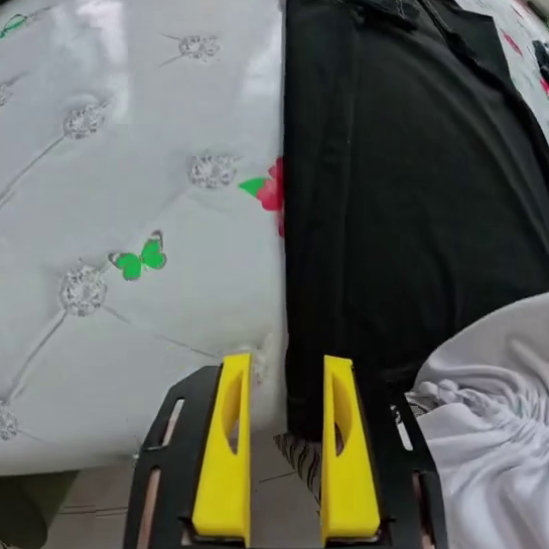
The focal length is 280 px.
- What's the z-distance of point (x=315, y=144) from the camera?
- Approx. 297 mm
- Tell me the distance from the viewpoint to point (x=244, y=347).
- Approx. 241 mm
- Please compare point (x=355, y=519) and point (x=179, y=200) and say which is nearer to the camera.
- Point (x=355, y=519)
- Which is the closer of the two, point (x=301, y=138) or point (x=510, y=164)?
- Point (x=301, y=138)
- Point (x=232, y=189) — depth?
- Approx. 261 mm
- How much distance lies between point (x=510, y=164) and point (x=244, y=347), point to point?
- Approx. 529 mm
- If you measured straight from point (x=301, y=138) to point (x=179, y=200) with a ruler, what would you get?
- Approx. 142 mm
